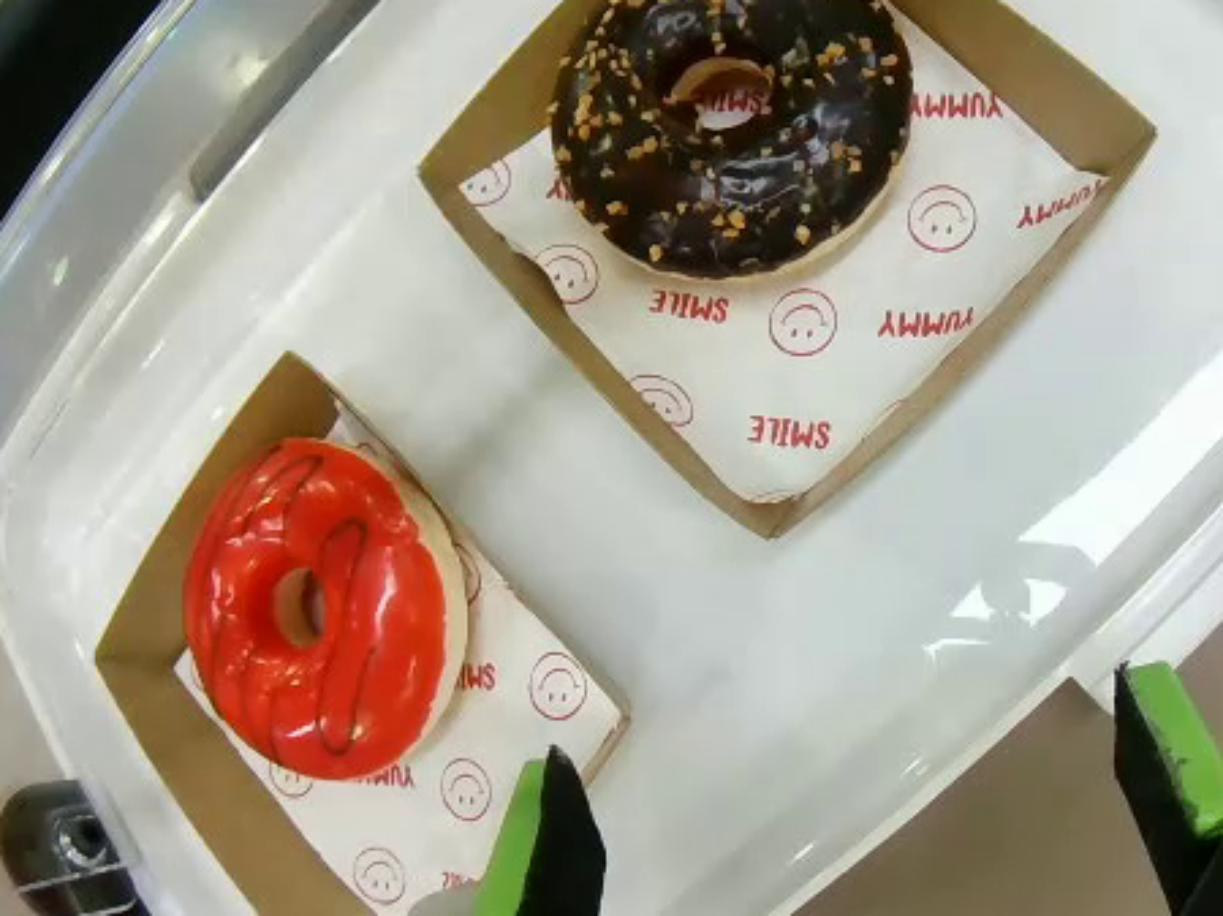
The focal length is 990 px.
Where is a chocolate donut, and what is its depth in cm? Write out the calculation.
Position in the image: (697, 202)
Opposite edges: (571, 196), (889, 19)
Apparent size = sqrt((889 - 571)**2 + (196 - 19)**2) = 364 px
True size ~ 9.4 cm
Depth = focal length * true size / apparent size = 990 * 9.4 / 364 = 25.6 cm
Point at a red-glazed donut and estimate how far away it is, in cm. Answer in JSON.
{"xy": [332, 705], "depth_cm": 23.5}
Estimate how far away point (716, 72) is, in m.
0.255
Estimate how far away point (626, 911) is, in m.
0.243
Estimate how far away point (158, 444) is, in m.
0.300
